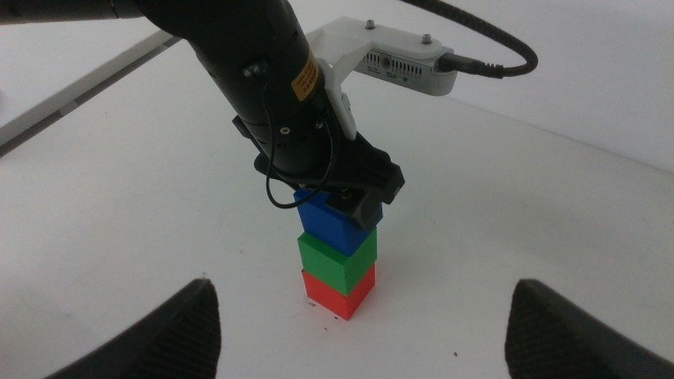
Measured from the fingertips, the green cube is 27.9 cm away.
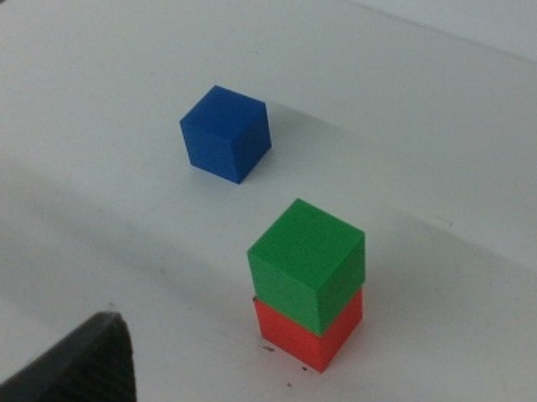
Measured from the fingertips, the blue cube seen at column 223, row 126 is 43.8 cm away.
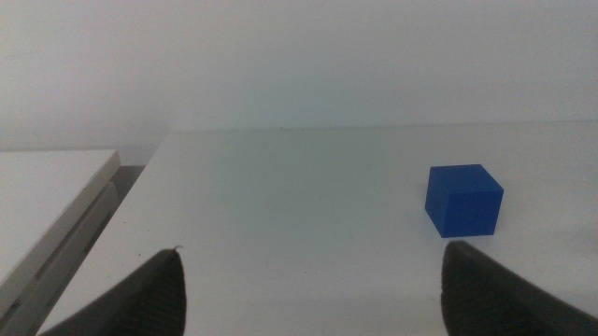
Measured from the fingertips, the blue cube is 29.7 cm away.
